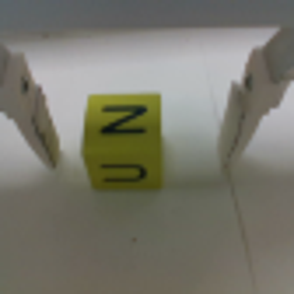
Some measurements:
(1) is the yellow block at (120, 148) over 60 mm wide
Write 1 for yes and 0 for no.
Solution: 0
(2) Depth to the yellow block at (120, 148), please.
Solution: 15.7 cm
